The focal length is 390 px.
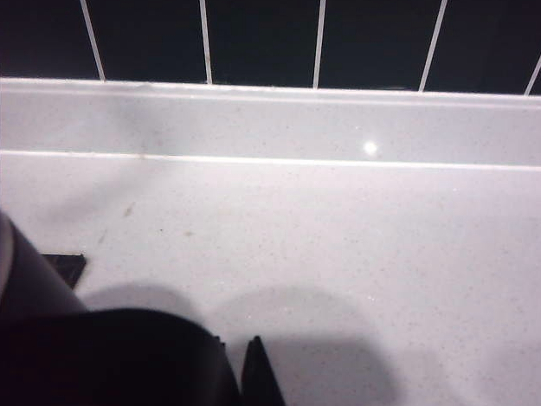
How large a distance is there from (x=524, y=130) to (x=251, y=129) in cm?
20.1

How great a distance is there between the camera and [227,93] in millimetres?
284

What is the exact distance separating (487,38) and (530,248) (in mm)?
141

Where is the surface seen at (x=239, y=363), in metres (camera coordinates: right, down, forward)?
(-0.014, 0.074, 0.184)

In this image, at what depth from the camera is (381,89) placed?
287mm

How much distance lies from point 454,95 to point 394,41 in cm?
6.2

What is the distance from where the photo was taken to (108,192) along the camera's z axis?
0.912ft

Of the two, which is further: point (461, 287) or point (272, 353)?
point (461, 287)

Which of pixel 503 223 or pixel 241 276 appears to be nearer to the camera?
pixel 241 276

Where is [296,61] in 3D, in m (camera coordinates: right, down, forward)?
(0.018, -0.099, 0.276)

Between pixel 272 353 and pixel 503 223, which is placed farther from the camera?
pixel 503 223

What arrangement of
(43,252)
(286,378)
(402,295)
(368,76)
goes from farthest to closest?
(368,76), (43,252), (402,295), (286,378)

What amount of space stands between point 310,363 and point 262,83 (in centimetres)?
19.3

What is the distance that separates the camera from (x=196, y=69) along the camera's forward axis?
0.923 feet

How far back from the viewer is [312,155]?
30.5 cm

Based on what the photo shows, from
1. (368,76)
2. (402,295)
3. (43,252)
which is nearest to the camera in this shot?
(402,295)

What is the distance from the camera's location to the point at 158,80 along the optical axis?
0.945ft

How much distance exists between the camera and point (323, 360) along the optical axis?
0.608ft

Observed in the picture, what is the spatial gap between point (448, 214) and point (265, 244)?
12.8cm

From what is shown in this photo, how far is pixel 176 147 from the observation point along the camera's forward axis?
30.5 centimetres

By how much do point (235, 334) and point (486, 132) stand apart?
23.1 cm

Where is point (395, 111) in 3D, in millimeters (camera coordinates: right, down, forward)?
(89, -66, 281)

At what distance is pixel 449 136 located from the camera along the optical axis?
0.29m
